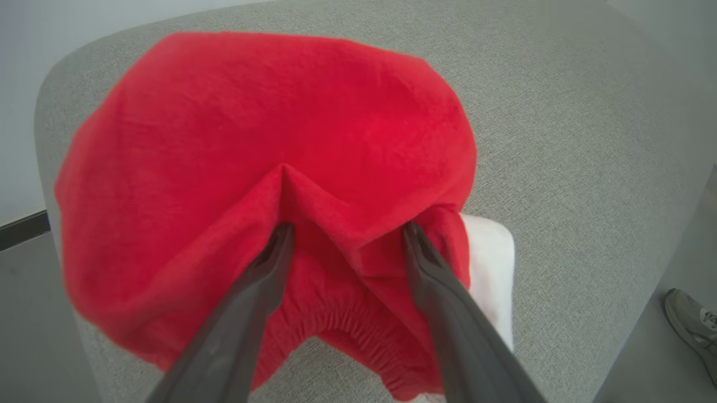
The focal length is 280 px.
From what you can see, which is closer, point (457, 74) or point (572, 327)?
point (572, 327)

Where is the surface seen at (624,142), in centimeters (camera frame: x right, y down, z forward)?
(22.0, -6.6, 22.0)

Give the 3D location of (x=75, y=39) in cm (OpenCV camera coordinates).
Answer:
(-22.4, -14.4, 20.2)

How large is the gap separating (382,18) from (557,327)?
26.5 centimetres

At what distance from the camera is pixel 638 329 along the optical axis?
0.171 metres

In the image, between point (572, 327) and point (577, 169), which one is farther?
point (577, 169)

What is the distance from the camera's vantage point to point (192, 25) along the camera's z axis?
0.213 meters

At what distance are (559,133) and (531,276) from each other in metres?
0.122

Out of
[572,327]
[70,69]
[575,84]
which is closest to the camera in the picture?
[572,327]

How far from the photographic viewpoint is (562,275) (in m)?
0.169

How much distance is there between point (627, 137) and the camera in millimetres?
223

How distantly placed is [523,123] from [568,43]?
0.133 m

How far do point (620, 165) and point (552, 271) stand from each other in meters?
0.122

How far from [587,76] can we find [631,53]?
97 mm

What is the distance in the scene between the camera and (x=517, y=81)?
8.74 inches

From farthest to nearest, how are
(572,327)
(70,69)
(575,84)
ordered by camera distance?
(575,84) → (70,69) → (572,327)

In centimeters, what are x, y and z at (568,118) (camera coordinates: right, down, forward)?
(16.9, -8.4, 21.8)

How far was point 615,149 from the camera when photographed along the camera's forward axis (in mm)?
215

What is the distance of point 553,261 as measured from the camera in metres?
0.171

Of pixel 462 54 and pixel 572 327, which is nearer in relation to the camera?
pixel 572 327

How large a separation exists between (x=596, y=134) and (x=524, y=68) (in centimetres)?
8.0

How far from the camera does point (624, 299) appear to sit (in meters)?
0.174

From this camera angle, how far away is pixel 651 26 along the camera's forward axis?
31.7cm
